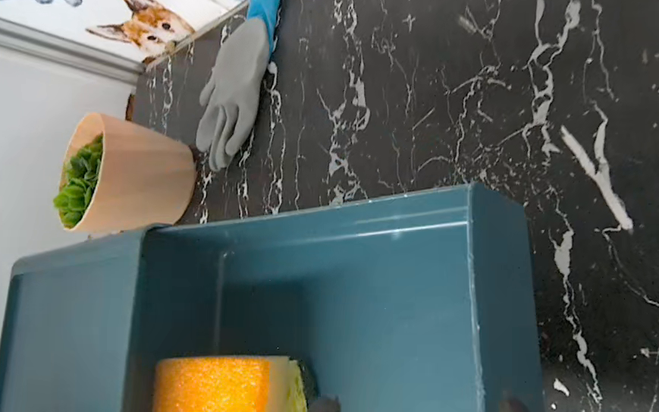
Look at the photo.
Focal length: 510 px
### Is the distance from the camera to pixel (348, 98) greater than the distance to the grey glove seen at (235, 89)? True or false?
false

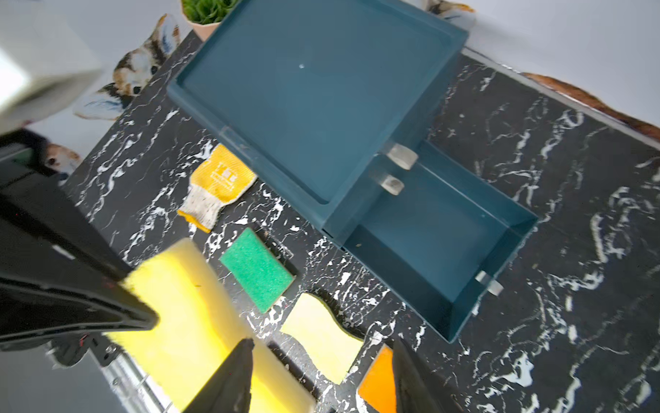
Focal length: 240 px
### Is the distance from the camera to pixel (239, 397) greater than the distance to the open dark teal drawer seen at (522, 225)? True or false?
false

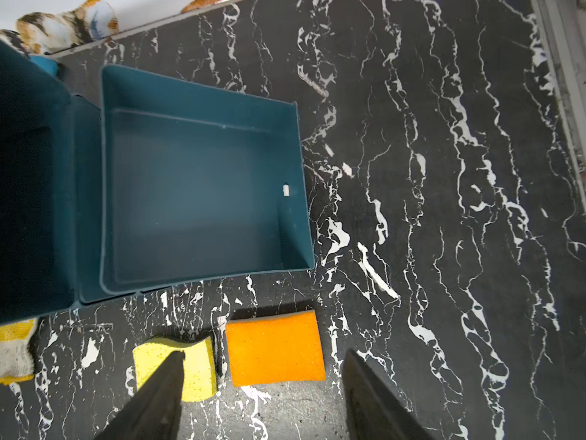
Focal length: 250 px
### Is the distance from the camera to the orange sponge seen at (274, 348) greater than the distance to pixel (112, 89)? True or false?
true

